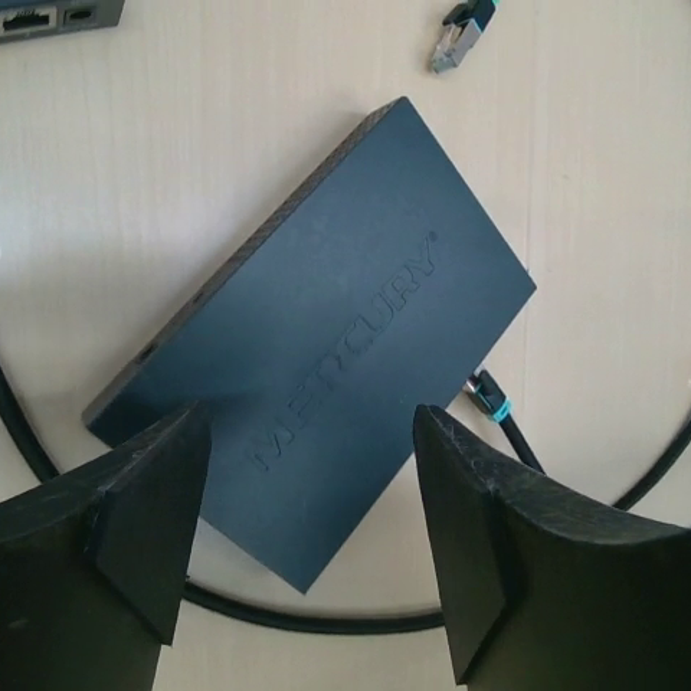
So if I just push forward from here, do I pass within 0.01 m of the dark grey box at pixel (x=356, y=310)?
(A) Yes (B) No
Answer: B
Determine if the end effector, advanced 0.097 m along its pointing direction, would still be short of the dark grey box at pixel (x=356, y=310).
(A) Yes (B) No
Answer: B
